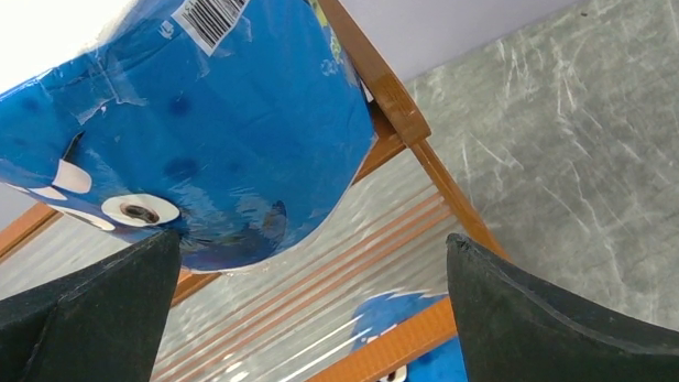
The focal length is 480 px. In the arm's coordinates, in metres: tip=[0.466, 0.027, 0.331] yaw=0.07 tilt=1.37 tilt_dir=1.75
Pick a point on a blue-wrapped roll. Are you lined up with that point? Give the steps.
Blue-wrapped roll: pixel (126, 74)
Where the gripper would land if lowered vertically: (497, 356)
Error right in the image: about -0.002 m
Error up in the image: about 0.013 m
Image right, in the arm's axes = (cos(yaw), sin(yaw)) = (cos(0.07), sin(0.07)) = (0.998, 0.070)
Image up, in the arm's axes = (-sin(yaw), cos(yaw)) = (-0.070, 0.998)
Move = error right * image right + error up * image up = -0.002 * (0.998, 0.070) + 0.013 * (-0.070, 0.998) = (-0.003, 0.013) m
Goal = tip + move = (0.466, 0.027) + (-0.003, 0.013) = (0.463, 0.040) m
Length of the move = sqrt((-0.003)^2 + 0.013^2) = 0.013 m
Lined up (within 0.02 m)? 0.013 < 0.02, so yes
